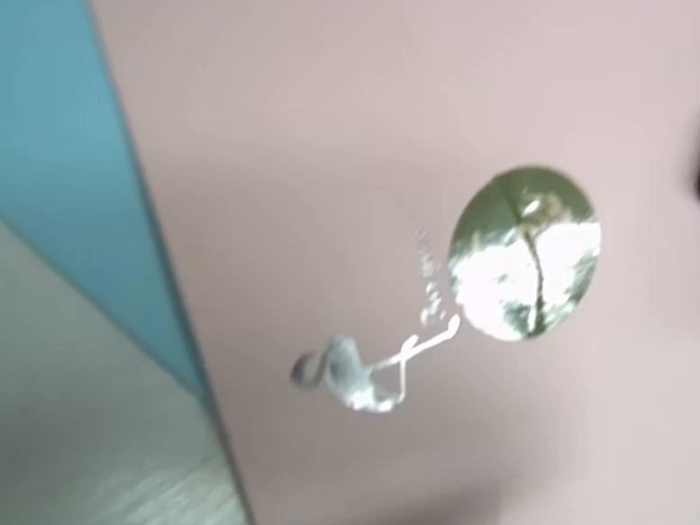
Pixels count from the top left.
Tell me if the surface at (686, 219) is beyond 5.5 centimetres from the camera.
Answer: yep
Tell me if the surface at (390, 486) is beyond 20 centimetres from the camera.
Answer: nope
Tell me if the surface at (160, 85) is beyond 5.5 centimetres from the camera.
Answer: yep
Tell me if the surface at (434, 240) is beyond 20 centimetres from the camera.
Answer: nope
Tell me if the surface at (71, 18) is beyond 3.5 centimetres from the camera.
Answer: yep
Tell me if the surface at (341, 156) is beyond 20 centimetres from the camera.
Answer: nope
